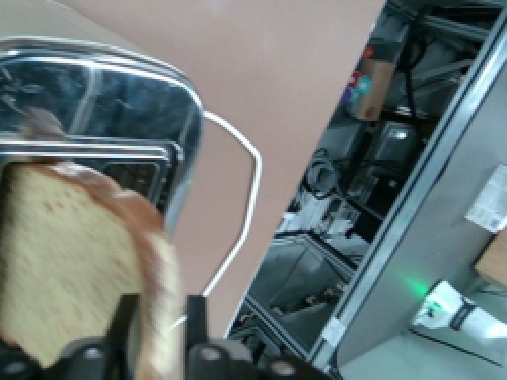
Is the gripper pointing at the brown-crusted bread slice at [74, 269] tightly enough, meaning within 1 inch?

No

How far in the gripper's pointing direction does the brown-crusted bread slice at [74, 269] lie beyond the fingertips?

Around 1.1 inches forward.

